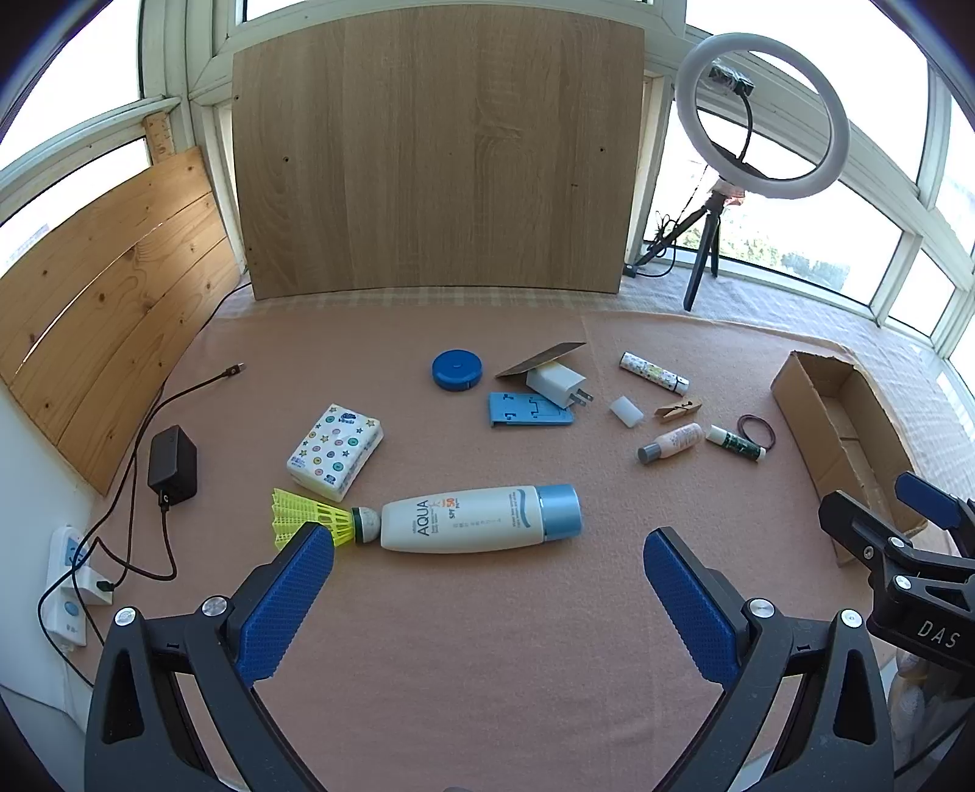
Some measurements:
Q1. Which side edge of the image does the black adapter seen at (170,452) fail to be nearer to than the white AQUA sunscreen bottle seen at (499,518), right or left?
A1. Right.

Q2. Asked which side of the white AQUA sunscreen bottle seen at (499,518) the yellow shuttlecock seen at (292,510) is on, which answer would be a lie, right or left?
A2. Right.

